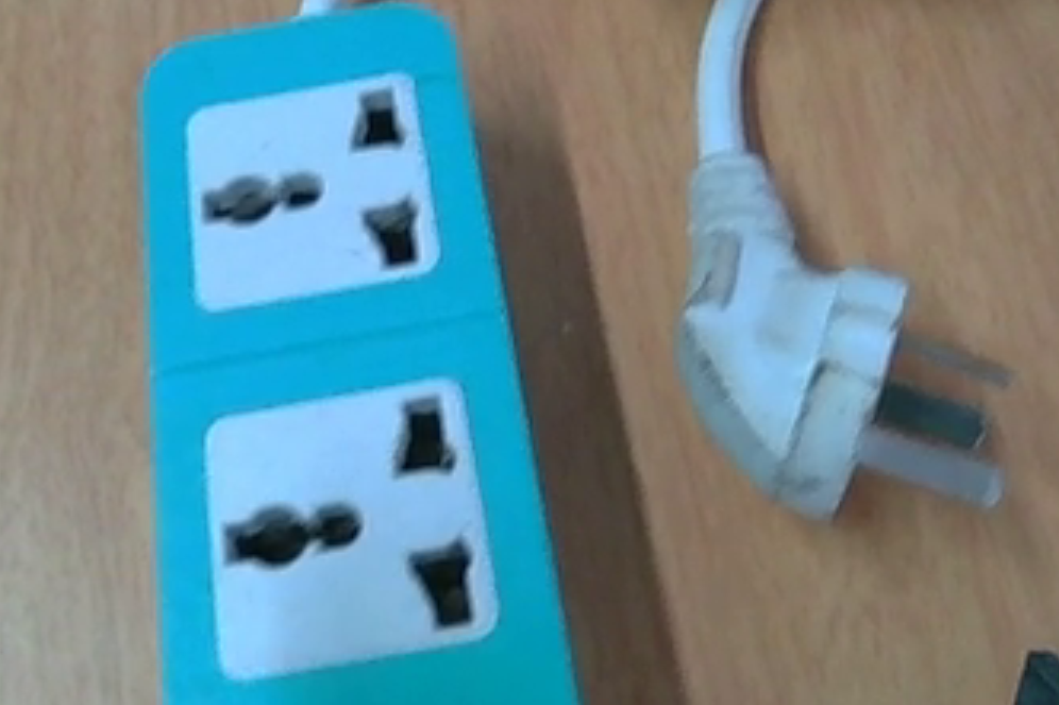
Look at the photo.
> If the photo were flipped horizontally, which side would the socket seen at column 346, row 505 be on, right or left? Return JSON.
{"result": "right"}
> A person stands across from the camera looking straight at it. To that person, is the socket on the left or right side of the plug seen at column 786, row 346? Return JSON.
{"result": "right"}
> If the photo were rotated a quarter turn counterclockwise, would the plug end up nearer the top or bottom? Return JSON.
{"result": "top"}
